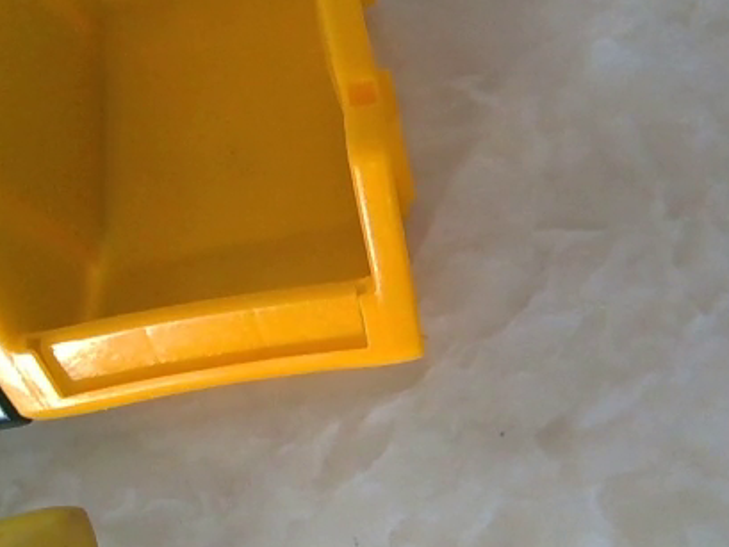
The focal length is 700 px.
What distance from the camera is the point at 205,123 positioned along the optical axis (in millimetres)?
267

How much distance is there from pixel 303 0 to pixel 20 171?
12.1 cm

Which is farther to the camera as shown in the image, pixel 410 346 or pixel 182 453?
pixel 182 453

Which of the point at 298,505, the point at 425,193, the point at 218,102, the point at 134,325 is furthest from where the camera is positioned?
the point at 218,102

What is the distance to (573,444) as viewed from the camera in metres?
0.213

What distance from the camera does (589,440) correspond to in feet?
0.696

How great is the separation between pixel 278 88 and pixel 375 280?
0.110 meters

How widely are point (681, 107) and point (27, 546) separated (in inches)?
9.24

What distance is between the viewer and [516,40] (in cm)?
25.9

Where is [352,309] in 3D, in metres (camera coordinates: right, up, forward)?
(-0.003, -0.010, 0.194)

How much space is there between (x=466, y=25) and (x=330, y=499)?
17.8 cm

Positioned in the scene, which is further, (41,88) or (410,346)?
(41,88)

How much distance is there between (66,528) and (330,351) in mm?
112

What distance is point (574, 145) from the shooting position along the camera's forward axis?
0.242 meters

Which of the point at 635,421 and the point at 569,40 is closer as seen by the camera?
the point at 635,421

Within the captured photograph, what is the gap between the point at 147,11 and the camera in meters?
0.286

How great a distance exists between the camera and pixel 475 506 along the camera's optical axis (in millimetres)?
213

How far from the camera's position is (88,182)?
25.8cm

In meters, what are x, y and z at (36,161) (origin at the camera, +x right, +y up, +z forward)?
(-0.104, 0.036, 0.234)

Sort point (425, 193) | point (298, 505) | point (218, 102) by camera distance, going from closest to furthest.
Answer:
point (298, 505) → point (425, 193) → point (218, 102)

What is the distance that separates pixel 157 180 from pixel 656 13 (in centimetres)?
19.4

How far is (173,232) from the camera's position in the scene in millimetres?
255

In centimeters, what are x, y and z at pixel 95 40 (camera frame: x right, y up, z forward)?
(-10.4, 9.1, 28.5)
